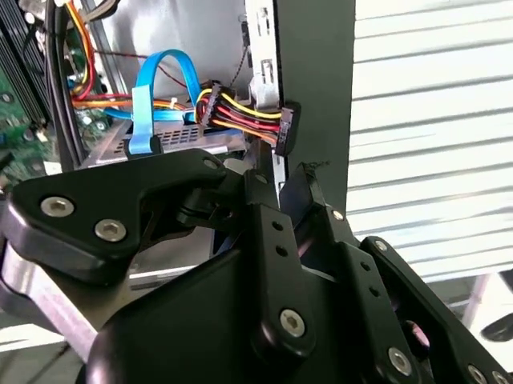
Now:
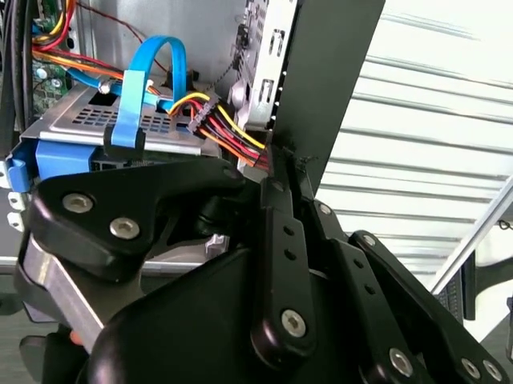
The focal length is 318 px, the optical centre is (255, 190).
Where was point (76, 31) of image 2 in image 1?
[106, 77]
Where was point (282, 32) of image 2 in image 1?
[265, 9]
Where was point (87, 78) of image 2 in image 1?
[122, 112]
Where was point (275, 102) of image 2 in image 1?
[279, 82]
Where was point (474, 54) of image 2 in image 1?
out of view
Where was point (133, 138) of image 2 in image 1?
[148, 144]
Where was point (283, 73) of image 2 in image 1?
[278, 51]
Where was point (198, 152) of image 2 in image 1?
[224, 150]
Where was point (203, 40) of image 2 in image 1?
[215, 49]
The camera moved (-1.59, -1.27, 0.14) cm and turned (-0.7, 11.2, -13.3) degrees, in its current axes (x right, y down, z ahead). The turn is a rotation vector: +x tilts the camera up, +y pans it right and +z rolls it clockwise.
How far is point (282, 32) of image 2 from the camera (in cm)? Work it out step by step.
Same point in image 1: (265, 9)
Lens distortion: small
Without the rotation = (265, 9) rotated by (0.7, -11.2, 13.3) degrees = (245, 4)
Shift in x = 245 − 282 = -37 px
Pixels from centre = 245 − 255 = -10 px
Depth = (focal length × move right − pixels from centre × move ahead) / shift = (318 × (-1.59) − (-10) × 0.14) / (-37) = (-505.62 − (-1.4)) / (-37) = -504.22 / (-37) = 13.6 cm
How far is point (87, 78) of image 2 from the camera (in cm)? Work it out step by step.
Same point in image 1: (122, 112)
Lens distortion: small
Without the rotation = (122, 112) rotated by (0.7, -11.2, 13.3) degrees = (67, 60)
Shift in x = 67 − 87 = -20 px
Pixels from centre = 67 − 255 = -188 px
Depth = (focal length × move right − pixels from centre × move ahead) / shift = (318 × (-1.59) − (-188) × 0.14) / (-20) = (-505.62 − (-26.32)) / (-20) = -479.3 / (-20) = 24.0 cm
